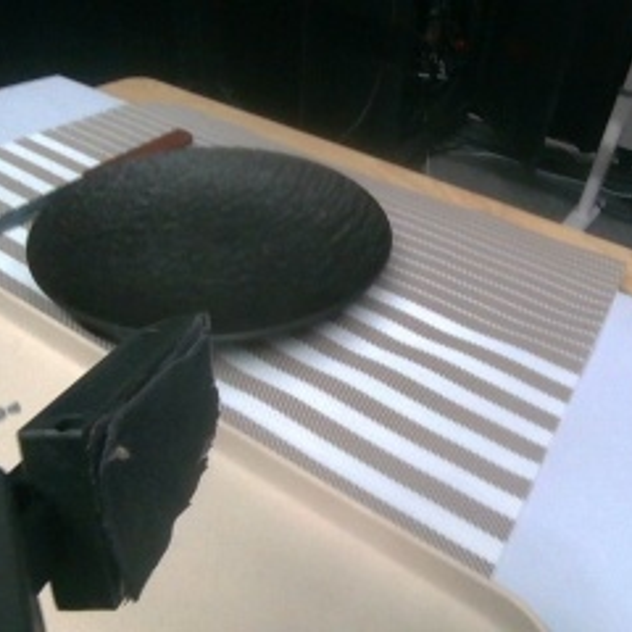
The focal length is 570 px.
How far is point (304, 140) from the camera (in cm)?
54.8
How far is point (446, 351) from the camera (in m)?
0.314
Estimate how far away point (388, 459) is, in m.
0.256
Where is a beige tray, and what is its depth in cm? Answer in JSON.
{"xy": [285, 559], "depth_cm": 21.4}
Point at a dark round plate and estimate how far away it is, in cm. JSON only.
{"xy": [233, 233], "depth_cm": 36.7}
